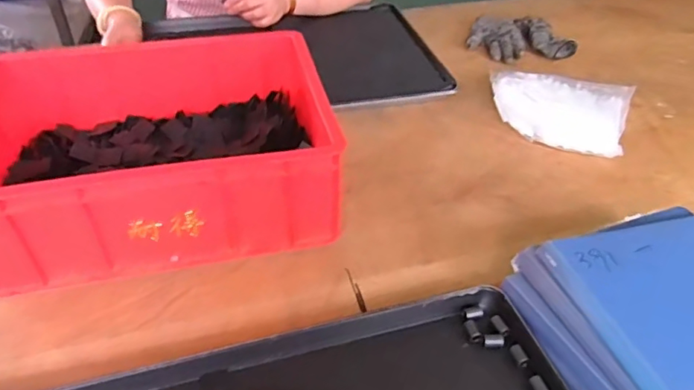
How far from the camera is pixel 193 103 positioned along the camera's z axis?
823mm

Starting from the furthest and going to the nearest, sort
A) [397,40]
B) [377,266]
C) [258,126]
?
[397,40], [258,126], [377,266]

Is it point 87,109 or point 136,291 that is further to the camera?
point 87,109

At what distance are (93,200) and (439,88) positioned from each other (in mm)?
598

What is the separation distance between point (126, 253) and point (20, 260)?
4.02 inches

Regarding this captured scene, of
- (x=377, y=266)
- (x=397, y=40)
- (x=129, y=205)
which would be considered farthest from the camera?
(x=397, y=40)

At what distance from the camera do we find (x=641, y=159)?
0.804 metres

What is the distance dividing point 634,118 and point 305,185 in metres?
0.609

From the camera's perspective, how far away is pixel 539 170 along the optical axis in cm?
79.6

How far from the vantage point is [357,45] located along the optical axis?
1.043m

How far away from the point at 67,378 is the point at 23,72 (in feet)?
1.283

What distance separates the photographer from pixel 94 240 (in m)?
0.583

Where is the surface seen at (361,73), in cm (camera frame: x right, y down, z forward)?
(2.6, -21.4, 97.3)

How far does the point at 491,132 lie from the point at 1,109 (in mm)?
681

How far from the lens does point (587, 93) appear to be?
913 mm

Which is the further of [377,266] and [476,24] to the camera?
[476,24]

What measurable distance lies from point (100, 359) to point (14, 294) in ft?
0.426

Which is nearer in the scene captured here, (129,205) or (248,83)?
(129,205)

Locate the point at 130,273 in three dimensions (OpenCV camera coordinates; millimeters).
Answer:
(-245, 90, 619)

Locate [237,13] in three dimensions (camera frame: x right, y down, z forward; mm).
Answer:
(-201, -335, 1027)

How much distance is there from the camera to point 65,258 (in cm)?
58.8

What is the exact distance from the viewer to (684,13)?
120.4 centimetres

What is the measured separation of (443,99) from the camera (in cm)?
92.2
